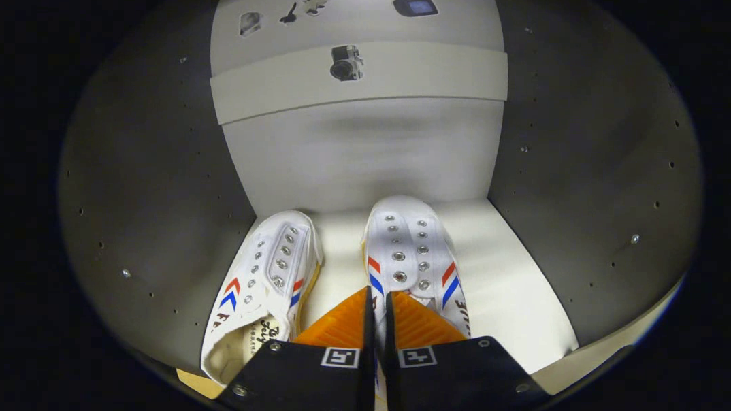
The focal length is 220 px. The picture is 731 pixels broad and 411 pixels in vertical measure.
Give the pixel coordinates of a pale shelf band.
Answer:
[415,77]

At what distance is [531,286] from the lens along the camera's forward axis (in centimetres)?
15.2

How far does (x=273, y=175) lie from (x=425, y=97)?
19.6 cm

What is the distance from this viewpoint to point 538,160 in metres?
0.161

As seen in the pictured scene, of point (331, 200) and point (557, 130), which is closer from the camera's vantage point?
point (557, 130)

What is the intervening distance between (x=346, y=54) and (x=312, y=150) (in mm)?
121

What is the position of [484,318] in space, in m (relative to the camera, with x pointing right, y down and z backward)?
(0.095, 0.108, -0.141)

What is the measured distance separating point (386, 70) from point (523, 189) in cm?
19.8

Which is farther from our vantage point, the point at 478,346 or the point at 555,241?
the point at 555,241

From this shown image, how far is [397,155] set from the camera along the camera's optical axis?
23.4cm

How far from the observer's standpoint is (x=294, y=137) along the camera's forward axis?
217 mm

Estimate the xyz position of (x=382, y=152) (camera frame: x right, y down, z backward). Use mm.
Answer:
(18, -65, -232)

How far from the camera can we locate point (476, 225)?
233 millimetres

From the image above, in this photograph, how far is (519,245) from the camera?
19.5 cm

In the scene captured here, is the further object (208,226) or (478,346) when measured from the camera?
(208,226)

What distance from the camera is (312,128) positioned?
0.212m

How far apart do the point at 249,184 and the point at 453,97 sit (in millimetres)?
264

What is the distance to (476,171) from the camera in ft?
0.818
